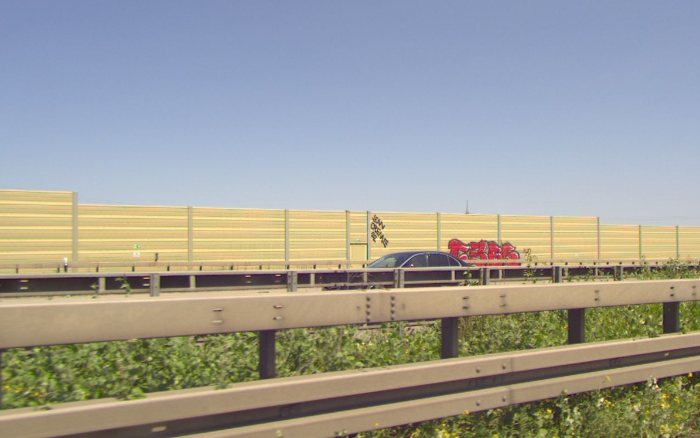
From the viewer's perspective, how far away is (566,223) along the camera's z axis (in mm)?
41066

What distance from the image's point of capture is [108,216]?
83.8 ft

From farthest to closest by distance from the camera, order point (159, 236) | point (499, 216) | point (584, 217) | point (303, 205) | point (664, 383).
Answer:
point (584, 217) > point (499, 216) > point (303, 205) > point (159, 236) > point (664, 383)

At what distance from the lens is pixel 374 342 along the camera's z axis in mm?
4672

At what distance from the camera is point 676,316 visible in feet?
19.1

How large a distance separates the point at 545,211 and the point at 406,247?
12.1m

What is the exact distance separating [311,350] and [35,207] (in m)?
23.8

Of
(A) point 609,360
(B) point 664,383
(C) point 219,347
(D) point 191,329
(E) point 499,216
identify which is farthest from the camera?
(E) point 499,216

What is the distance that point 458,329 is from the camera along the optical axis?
19.8 feet

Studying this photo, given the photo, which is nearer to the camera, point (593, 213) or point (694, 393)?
point (694, 393)

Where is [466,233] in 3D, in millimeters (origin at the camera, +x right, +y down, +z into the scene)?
(7332, 869, 36212)

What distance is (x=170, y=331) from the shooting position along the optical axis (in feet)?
9.10

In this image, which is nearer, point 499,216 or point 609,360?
point 609,360

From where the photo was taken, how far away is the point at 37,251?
2412 centimetres

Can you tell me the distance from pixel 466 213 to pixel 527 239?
5708mm

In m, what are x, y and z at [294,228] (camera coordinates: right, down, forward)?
(-2.90, 0.47, 30.17)

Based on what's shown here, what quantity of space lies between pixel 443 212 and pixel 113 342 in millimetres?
33330

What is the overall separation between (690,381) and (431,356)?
2.40 metres

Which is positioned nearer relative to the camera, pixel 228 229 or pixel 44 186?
pixel 44 186

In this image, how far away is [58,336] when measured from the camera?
2.57 metres

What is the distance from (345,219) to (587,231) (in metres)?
20.6

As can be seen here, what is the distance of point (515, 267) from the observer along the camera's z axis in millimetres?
7824

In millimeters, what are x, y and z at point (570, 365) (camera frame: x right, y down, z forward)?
(1563, 992, 4065)
